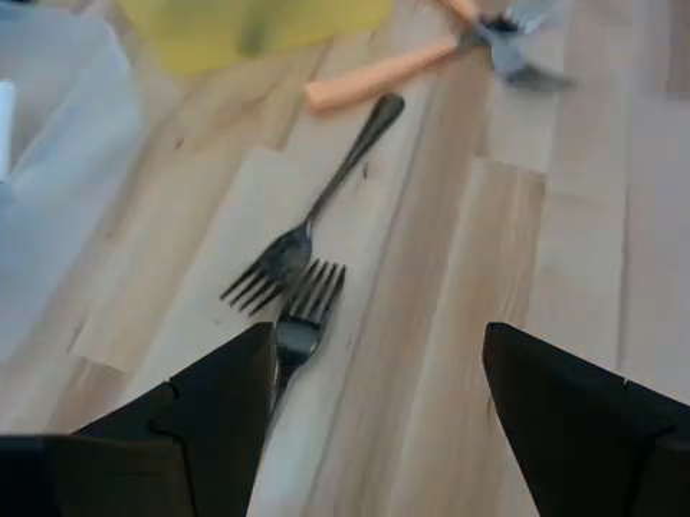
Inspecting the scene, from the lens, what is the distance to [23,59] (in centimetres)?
27.4

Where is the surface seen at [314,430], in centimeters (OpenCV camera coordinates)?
(-1.4, 7.8, 20.9)

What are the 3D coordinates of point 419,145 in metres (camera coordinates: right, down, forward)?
(0.045, -0.068, 0.283)

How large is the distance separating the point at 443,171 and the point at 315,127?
0.276 ft

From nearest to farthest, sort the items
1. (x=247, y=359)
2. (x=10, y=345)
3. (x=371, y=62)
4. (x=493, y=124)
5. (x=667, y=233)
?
(x=247, y=359) → (x=10, y=345) → (x=667, y=233) → (x=493, y=124) → (x=371, y=62)

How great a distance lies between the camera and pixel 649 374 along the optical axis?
217 mm

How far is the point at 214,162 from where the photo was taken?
28.0cm

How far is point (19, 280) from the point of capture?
220 mm

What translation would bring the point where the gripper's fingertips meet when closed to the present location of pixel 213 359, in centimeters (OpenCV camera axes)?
(-3.2, -0.2, -2.5)

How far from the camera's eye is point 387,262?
247 mm

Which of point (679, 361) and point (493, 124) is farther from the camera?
point (493, 124)

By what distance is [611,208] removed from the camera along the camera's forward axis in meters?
0.26

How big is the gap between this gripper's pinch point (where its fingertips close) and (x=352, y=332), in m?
0.12

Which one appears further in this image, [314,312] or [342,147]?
[342,147]

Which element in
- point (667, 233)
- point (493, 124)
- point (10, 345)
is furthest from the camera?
point (493, 124)

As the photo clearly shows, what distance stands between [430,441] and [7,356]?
208 millimetres

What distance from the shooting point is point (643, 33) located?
0.32 metres

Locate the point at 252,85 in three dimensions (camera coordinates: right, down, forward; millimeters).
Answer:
(-62, -115, 309)

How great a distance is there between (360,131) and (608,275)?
16.0cm

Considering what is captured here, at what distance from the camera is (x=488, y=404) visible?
0.699 feet

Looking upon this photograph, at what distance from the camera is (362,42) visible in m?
0.33

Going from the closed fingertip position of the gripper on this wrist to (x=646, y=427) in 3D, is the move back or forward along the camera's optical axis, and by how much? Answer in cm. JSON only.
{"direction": "back", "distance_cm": 4.9}

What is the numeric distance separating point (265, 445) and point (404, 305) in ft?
0.31

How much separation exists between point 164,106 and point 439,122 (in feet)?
0.58

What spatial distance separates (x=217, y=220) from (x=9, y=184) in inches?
3.85

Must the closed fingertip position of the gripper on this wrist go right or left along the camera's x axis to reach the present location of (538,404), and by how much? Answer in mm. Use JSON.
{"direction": "right", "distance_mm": 26}

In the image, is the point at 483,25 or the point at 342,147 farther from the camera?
the point at 483,25
